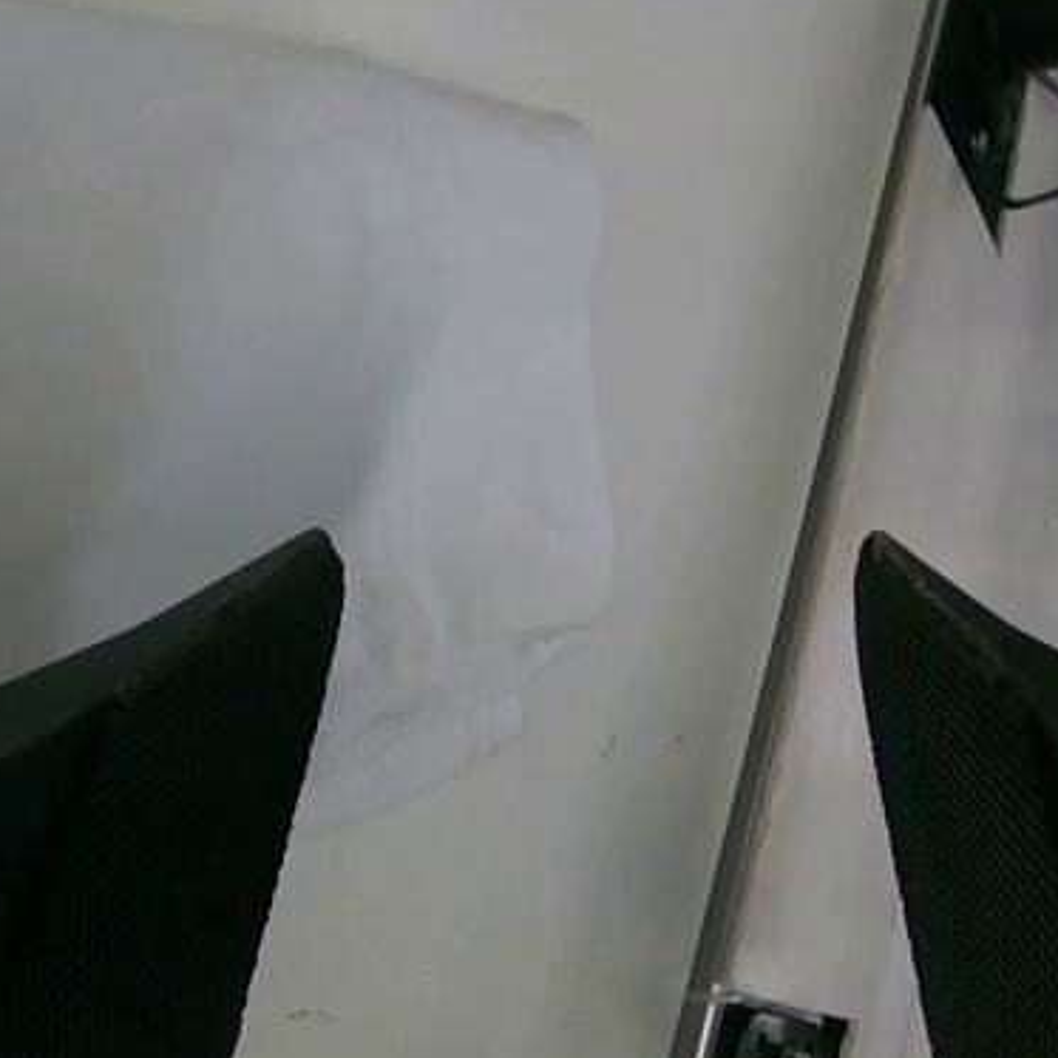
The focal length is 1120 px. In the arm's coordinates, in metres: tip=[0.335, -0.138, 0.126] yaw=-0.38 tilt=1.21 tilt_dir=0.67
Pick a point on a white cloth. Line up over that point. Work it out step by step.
White cloth: at (109, 304)
Spot straight below the gripper: (136, 529)
Error right in the image: about -0.008 m
Error up in the image: about 0.044 m
Image right, in the arm's axes = (cos(yaw), sin(yaw)) = (cos(-0.38), sin(-0.38)) = (0.929, -0.371)
Image up, in the arm's axes = (-sin(yaw), cos(yaw)) = (0.371, 0.929)
Move = error right * image right + error up * image up = -0.008 * (0.929, -0.371) + 0.044 * (0.371, 0.929) = (0.009, 0.044) m
Target = tip + move = (0.335, -0.138) + (0.009, 0.044) = (0.344, -0.094) m
Length of the move = sqrt(0.009^2 + 0.044^2) = 0.045 m
Lined up already (within 0.02 m)? 0.045 >= 0.02, so no
